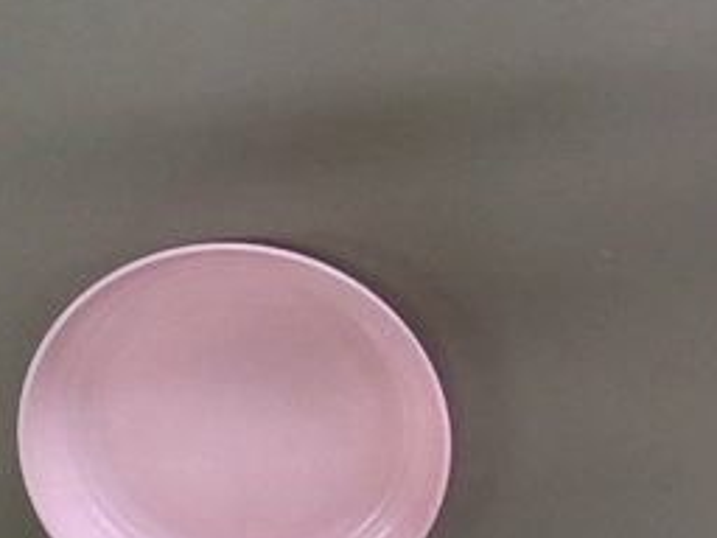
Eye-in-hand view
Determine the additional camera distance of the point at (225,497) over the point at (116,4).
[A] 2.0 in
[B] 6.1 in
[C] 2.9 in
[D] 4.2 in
[C]
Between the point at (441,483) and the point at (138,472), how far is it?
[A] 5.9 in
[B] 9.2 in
[A]
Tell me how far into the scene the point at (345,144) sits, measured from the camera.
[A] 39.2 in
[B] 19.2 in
[B]
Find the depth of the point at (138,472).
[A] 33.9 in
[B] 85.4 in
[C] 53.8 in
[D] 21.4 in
[D]
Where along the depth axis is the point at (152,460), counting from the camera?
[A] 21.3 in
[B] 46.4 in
[A]
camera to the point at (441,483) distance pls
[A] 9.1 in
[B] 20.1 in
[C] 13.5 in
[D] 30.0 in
[B]
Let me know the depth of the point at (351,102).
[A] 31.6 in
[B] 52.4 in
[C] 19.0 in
[C]
